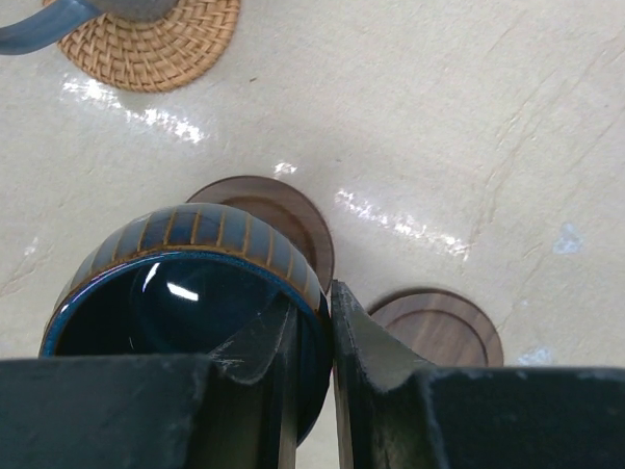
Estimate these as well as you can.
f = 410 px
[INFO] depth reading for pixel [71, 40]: 20.6 cm
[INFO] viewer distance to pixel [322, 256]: 21.8 cm
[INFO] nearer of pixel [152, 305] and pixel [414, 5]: Pixel [152, 305]
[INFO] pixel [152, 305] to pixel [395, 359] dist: 11.1 cm
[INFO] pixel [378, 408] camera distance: 4.7 cm
